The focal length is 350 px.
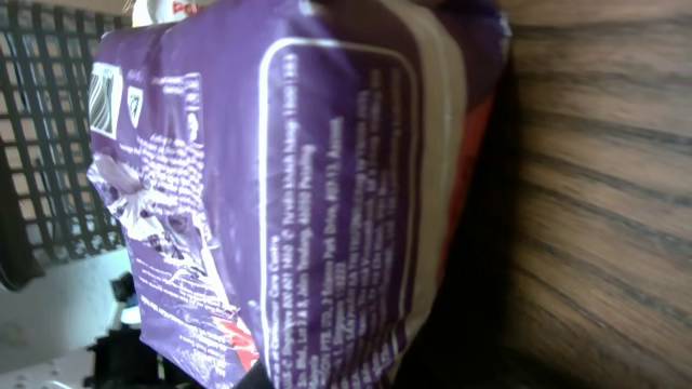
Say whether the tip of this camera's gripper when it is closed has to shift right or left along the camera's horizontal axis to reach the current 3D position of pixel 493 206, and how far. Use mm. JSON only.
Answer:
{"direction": "right", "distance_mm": 32}

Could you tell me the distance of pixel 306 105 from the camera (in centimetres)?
4.4

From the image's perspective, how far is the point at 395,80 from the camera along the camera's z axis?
0.150ft

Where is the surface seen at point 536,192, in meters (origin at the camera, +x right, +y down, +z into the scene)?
(0.036, 0.000, 0.064)

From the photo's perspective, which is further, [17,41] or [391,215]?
[17,41]

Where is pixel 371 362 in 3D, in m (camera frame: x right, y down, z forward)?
(0.005, 0.030, 0.061)

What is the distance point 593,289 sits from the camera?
0.057 meters

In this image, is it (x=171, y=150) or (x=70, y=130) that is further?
(x=70, y=130)

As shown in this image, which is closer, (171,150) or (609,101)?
(609,101)

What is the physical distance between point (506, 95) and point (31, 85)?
2.021ft

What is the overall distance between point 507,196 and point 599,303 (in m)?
0.023

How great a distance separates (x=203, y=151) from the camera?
62 millimetres

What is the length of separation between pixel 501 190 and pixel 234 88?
5.4cm

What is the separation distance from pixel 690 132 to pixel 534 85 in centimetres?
2.3

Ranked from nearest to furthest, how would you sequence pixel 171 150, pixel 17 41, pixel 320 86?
pixel 320 86 < pixel 171 150 < pixel 17 41

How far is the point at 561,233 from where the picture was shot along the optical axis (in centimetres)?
6.1

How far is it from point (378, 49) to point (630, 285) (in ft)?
0.168

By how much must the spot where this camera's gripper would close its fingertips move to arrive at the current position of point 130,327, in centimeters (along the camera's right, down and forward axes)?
(-27.6, 14.1, 35.7)

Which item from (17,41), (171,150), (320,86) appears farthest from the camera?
(17,41)

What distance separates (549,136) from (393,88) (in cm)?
3.3

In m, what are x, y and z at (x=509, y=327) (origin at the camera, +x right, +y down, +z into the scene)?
(0.035, 0.028, 0.073)

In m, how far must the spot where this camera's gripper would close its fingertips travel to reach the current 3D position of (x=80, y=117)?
0.573

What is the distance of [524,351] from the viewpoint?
70mm

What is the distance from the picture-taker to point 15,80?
1.505ft

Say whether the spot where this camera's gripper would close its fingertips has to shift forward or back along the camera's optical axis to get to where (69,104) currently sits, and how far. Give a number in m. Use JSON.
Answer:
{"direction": "forward", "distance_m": 0.398}

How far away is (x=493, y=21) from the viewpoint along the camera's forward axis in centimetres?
6.1

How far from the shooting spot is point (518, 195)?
0.067m
